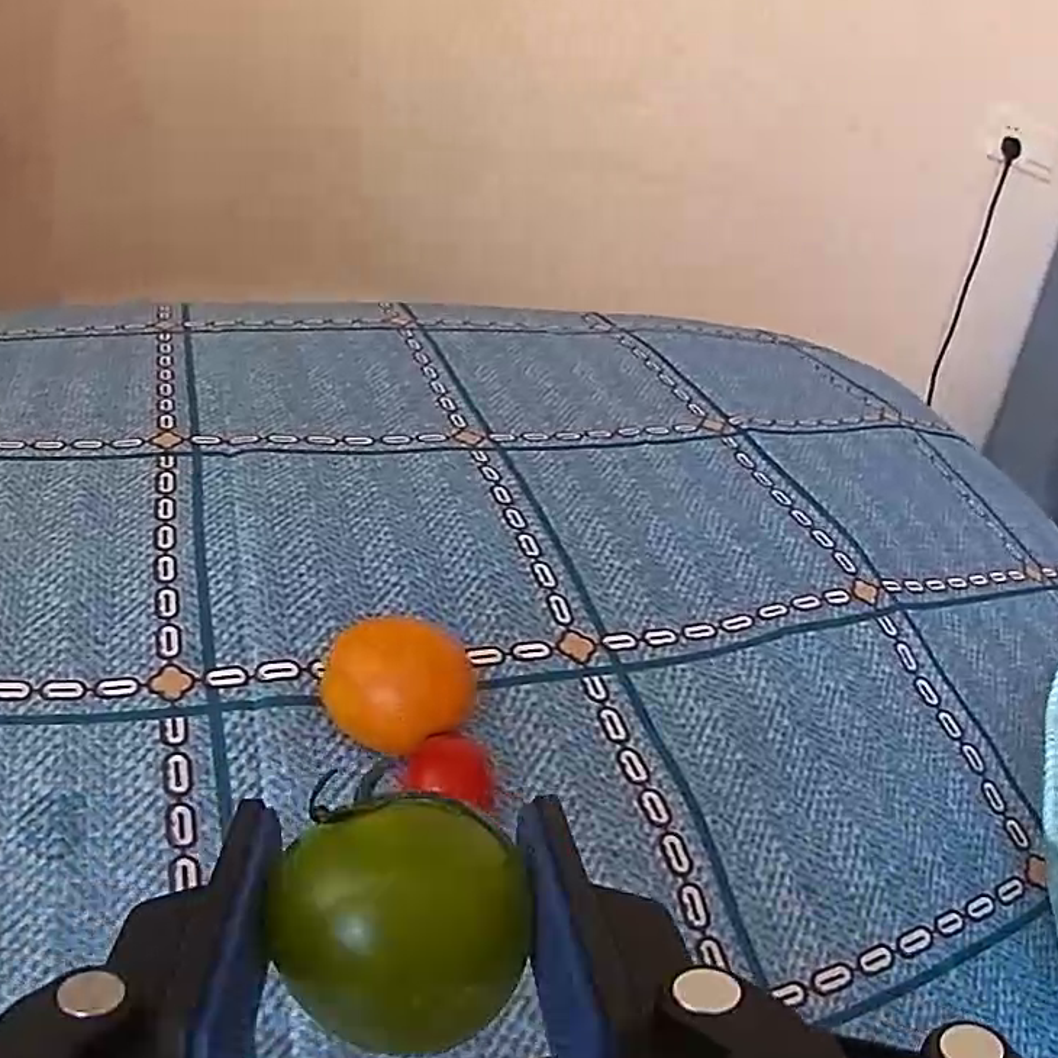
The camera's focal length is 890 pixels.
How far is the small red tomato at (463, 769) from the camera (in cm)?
22.3
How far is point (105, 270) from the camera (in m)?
1.017
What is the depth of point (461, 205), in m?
1.038
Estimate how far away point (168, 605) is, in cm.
27.3
